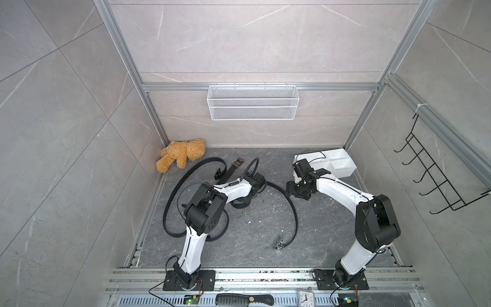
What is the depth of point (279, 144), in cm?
126.7
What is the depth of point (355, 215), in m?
0.50
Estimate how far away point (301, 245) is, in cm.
84.6
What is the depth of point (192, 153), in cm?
107.8
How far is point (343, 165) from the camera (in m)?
1.12
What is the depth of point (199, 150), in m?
1.08
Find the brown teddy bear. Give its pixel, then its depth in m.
(192, 150), 1.081 m
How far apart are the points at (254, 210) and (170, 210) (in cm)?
43.2
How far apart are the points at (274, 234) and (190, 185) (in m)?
0.51
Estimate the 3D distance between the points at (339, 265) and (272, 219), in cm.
34.0
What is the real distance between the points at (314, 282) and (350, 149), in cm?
87.4
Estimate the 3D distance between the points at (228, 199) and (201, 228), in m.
0.11
